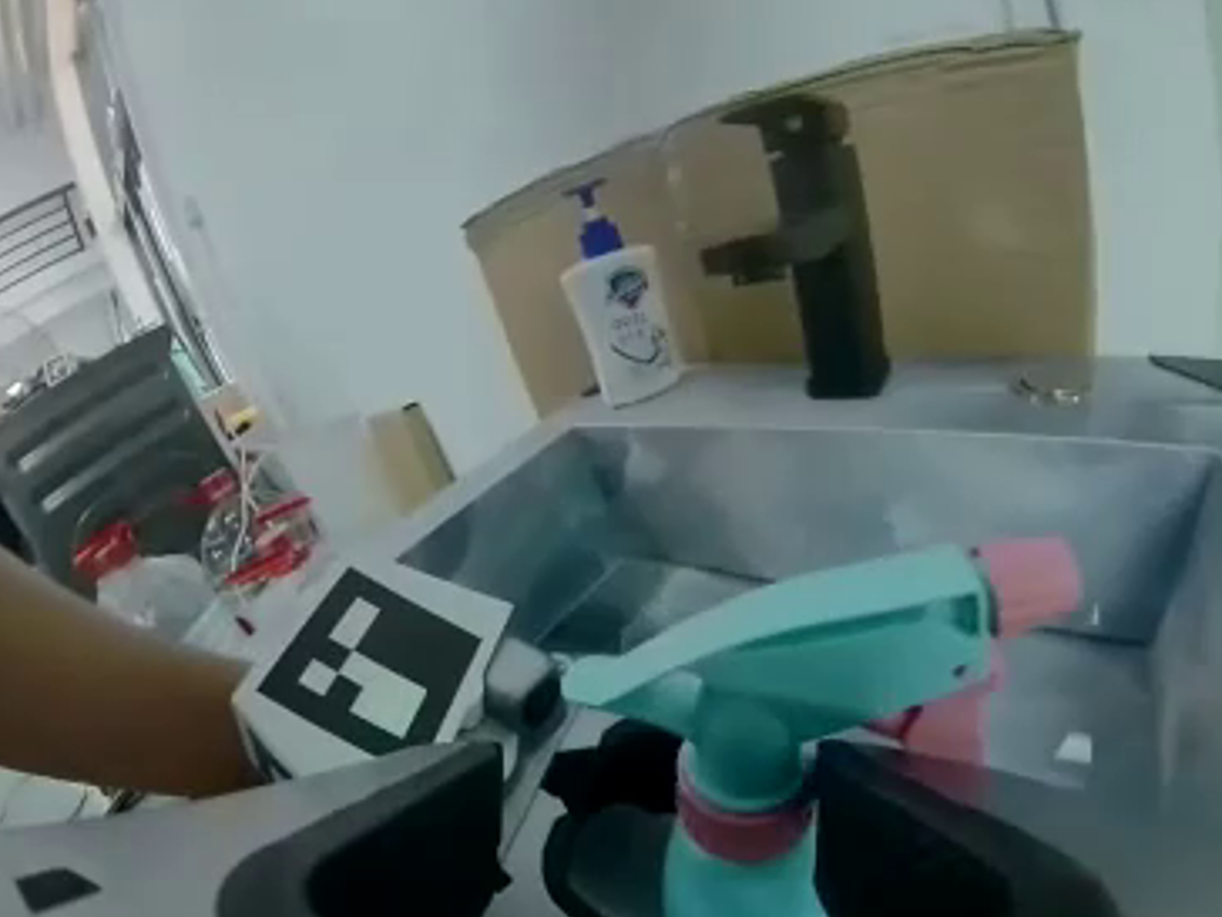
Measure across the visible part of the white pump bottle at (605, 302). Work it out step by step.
Actual size ≈ 7.4 cm
Opposite edges: (571, 315), (659, 283)
Size in the image = √((659 - 571)² + (315 - 283)²) = 94 px
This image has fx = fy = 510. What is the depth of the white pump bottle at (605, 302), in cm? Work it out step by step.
Distance from the camera = focal length · actual size / size in the image = 510 · 7.4 / 94 = 40.1 cm
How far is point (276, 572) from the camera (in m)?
0.665
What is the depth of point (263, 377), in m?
1.415
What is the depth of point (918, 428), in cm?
25.8
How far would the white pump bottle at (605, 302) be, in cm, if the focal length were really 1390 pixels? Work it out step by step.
Distance from the camera = focal length · actual size / size in the image = 1390 · 7.4 / 94 = 109.4 cm
